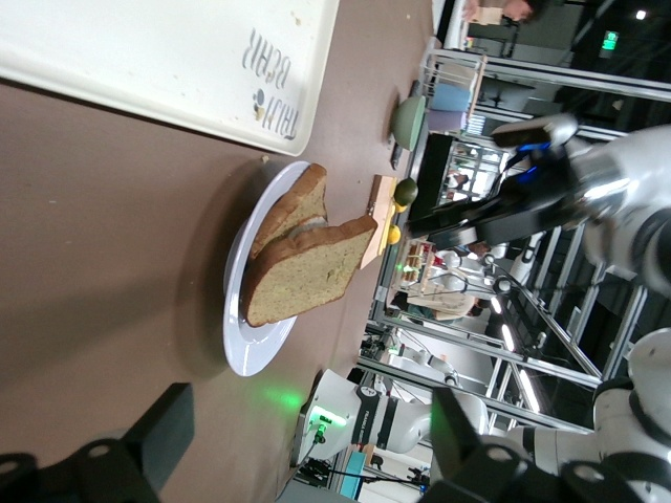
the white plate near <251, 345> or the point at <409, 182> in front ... The white plate near <251, 345>
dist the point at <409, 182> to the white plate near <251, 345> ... 35.8 in
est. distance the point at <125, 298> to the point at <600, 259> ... 18.5 in
